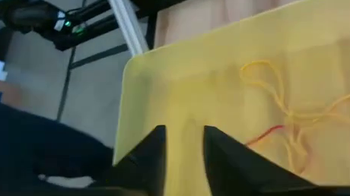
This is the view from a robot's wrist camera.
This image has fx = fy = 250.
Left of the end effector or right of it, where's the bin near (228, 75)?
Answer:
Right
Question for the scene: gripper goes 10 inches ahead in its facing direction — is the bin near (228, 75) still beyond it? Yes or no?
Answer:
No
